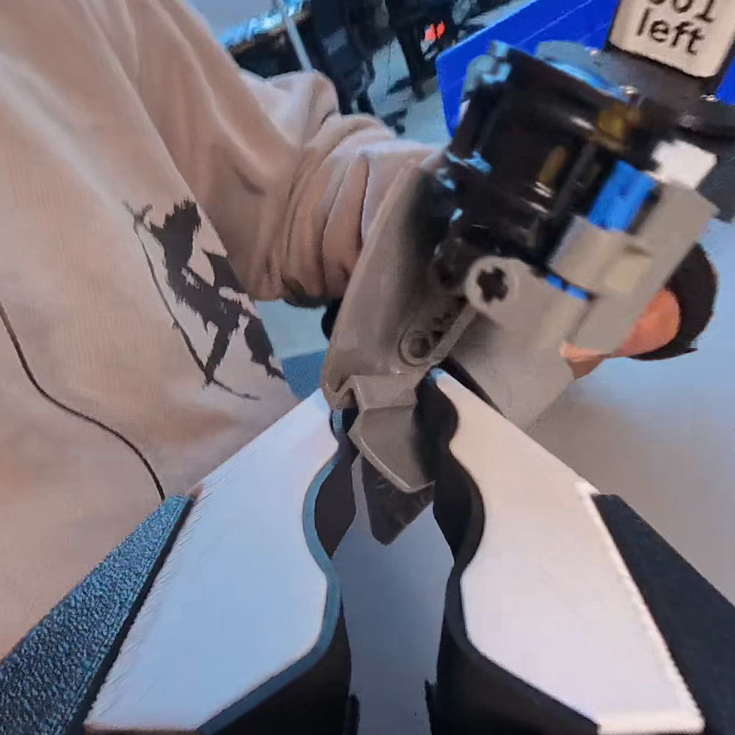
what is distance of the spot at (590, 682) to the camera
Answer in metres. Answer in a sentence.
The z-distance from the camera to the spot at (590, 682) is 0.062 m.
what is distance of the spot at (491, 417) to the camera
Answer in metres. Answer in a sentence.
The z-distance from the camera to the spot at (491, 417) is 0.112 m.
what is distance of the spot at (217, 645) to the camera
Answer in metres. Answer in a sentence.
The z-distance from the camera to the spot at (217, 645) is 0.069 m.
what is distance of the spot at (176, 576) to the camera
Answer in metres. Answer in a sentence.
The z-distance from the camera to the spot at (176, 576) is 0.079 m.
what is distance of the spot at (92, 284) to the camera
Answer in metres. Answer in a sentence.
The z-distance from the camera to the spot at (92, 284) is 0.255 m.
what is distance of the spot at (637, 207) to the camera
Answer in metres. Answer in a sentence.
The z-distance from the camera to the spot at (637, 207) is 0.119 m.
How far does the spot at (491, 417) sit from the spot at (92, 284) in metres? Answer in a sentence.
The vector from the spot at (92, 284) to the spot at (491, 417) has a length of 0.200 m.
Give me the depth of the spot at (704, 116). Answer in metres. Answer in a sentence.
The range from the camera to the spot at (704, 116) is 0.187 m.
